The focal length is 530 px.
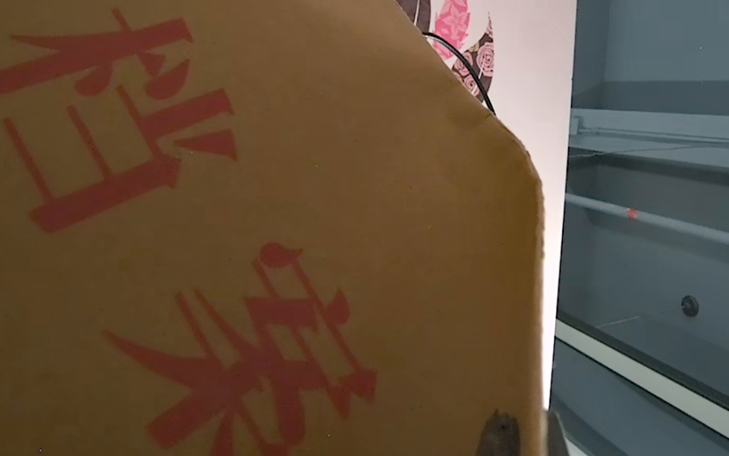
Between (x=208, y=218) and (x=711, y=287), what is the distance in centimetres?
305.7

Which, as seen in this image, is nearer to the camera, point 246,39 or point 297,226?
point 297,226

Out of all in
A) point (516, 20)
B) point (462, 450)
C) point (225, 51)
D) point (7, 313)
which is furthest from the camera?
point (516, 20)

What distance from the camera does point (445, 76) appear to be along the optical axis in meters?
0.146

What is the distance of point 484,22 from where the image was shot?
2.330ft

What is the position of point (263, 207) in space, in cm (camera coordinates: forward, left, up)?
(12.6, 2.0, 0.5)

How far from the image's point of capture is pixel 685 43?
101.29 inches

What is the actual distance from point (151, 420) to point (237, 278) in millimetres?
26

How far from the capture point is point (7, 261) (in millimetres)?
128

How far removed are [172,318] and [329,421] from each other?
0.036 m

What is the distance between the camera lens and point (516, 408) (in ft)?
0.316

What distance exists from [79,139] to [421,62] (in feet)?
0.263

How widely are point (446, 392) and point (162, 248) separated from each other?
0.210 ft

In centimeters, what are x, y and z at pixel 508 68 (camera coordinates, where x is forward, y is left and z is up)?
(73.7, -21.0, 21.9)

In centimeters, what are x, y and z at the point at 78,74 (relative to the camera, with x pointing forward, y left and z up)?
(13.9, 6.2, 3.4)

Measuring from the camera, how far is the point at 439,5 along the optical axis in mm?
683

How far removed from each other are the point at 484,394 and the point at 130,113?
3.82 inches

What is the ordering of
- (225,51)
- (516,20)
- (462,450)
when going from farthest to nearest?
(516,20) > (225,51) > (462,450)

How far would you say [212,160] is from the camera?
0.130 metres

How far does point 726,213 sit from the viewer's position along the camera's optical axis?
238.0 centimetres

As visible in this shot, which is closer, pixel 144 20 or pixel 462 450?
pixel 462 450

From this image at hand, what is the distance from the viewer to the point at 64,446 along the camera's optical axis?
4.50 inches
